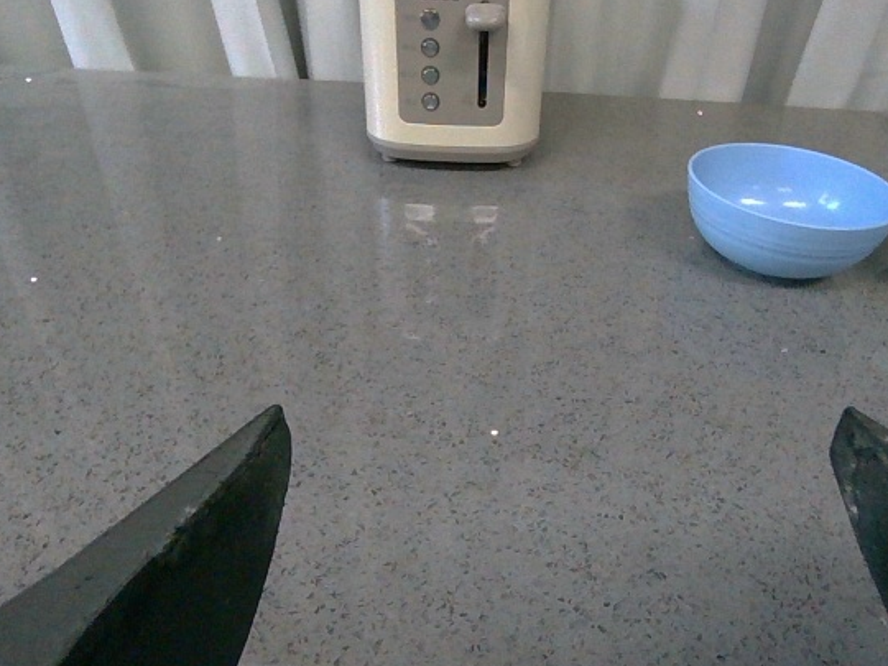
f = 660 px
**How far forward along the gripper's axis does the blue bowl near 752,221 sit relative to the gripper's fingertips? Report lengths in meters. Answer in JSON.**
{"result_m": 0.273}

**Work out how far left or right the blue bowl near 752,221 is from the claw. Report lengths in meters. Answer in JSON. Positive means right.**
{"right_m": 0.144}

